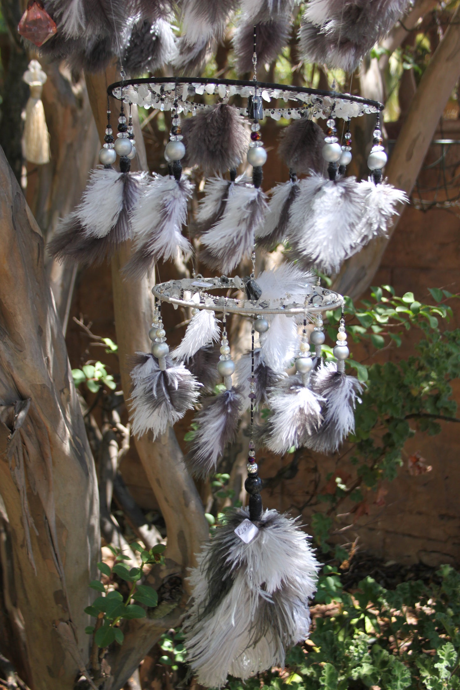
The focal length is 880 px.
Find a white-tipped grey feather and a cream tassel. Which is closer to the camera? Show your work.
White-tipped grey feather: at (326, 221), depth ≈ 83.5 cm
Cream tassel: at (35, 118), depth ≈ 117.4 cm
Depths: 83.5 < 117.4
Answer: white-tipped grey feather
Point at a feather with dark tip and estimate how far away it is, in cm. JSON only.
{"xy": [214, 430], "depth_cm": 91.8}
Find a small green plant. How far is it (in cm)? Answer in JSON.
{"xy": [115, 600], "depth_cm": 112.4}
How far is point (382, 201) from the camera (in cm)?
85.6
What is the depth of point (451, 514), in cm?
155.4
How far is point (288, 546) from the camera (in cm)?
89.7
